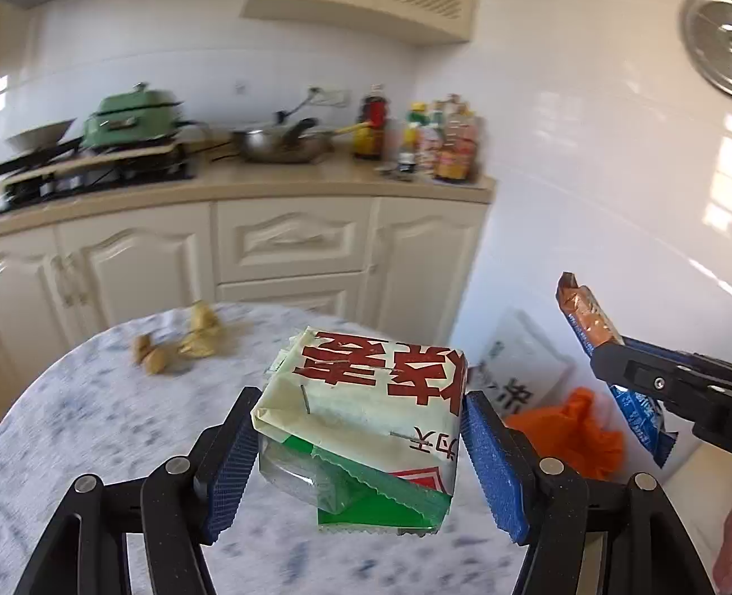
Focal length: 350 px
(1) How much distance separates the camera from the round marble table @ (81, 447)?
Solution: 204mm
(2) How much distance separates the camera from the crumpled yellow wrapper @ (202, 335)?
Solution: 335mm
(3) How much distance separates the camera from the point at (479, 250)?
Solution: 1106mm
